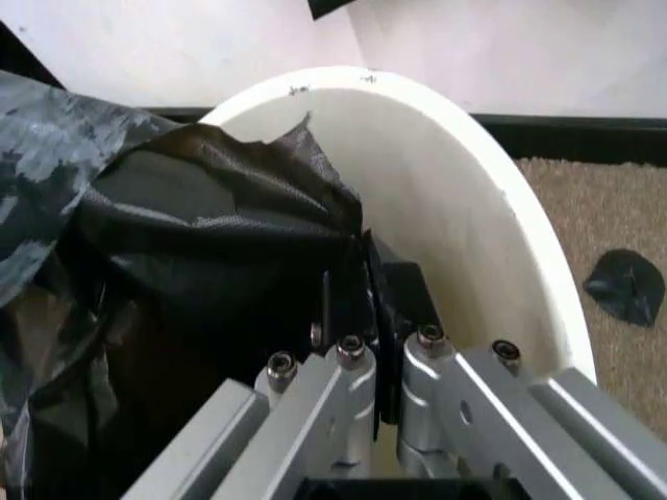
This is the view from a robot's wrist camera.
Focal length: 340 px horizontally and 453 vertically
[request] Which would the camera see as farther away: pixel x=510, y=264 or pixel x=351, y=420? Use a full sentence.
[reply] Ranking pixel x=510, y=264 and pixel x=351, y=420 by depth, the farther comes out as pixel x=510, y=264.
[request] Pixel x=664, y=168 from pixel x=598, y=119, distance? In centimeters, please. Use a full sentence.
[reply] The segment joining pixel x=664, y=168 and pixel x=598, y=119 has a length of 9.3 centimetres.
[request] How far away does pixel x=357, y=363 sit from the point where this was shot? In centimeters, please. Use a full sentence.
[reply] Pixel x=357, y=363 lies at roughly 8.6 centimetres from the camera.
[request] From the camera, how far is pixel x=373, y=81? In centimeters, please. Use a full sentence.
[reply] Judging by eye, pixel x=373, y=81 is 18.9 centimetres from the camera.
[request] Work out which of pixel x=664, y=168 and pixel x=650, y=354 is closer to the camera. Use a full sentence.
[reply] Out of pixel x=664, y=168 and pixel x=650, y=354, closest to the camera is pixel x=650, y=354.
[request] Looking at this photo, what's the depth of pixel x=598, y=119? In centimeters, please. Use a full sentence.
[reply] The distance between the lens and pixel x=598, y=119 is 36.8 centimetres.
